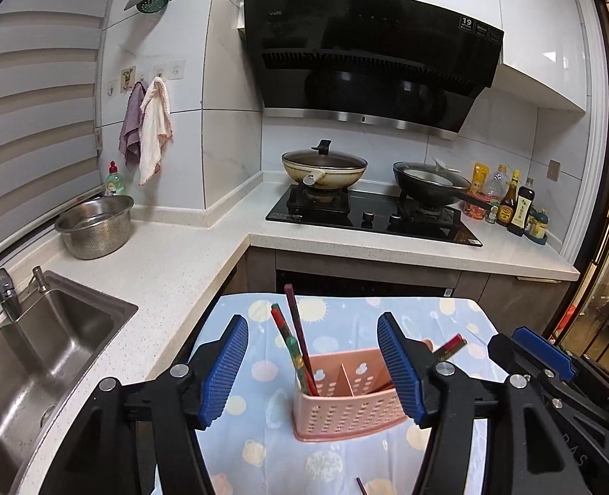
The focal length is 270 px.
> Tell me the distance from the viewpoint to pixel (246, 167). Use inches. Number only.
42.2
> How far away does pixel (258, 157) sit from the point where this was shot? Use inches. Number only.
47.6
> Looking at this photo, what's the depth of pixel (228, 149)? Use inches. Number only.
33.9
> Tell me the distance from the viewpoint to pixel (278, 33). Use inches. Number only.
26.7
